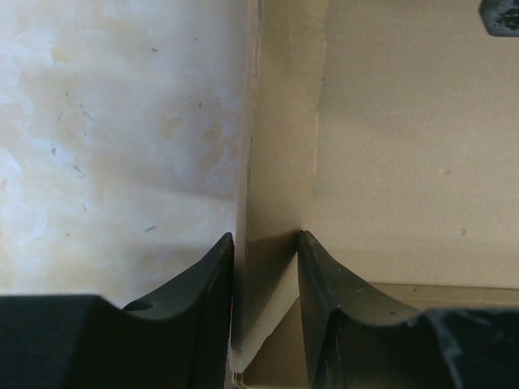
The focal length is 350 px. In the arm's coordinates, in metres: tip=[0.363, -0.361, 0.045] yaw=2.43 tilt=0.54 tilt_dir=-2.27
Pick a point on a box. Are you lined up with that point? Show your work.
Box: pixel (426, 154)
Spot straight below the gripper: (269, 216)
Error right in the picture ~ 0.075 m
Error up in the picture ~ 0.031 m
Picture right, in the arm's axes = (cos(yaw), sin(yaw)) = (cos(2.43), sin(2.43)) = (-0.757, 0.653)
Picture up, in the arm's axes = (-sin(yaw), cos(yaw)) = (-0.653, -0.757)
Move = error right * picture right + error up * picture up = 0.075 * (-0.757, 0.653) + 0.031 * (-0.653, -0.757) = (-0.077, 0.026) m
New position = tip + move = (0.363, -0.361) + (-0.077, 0.026) = (0.286, -0.335) m
Length of the move = sqrt((-0.077)**2 + 0.026**2) = 0.081 m
Lined up (within 0.02 m)? 0.081 >= 0.02, so no
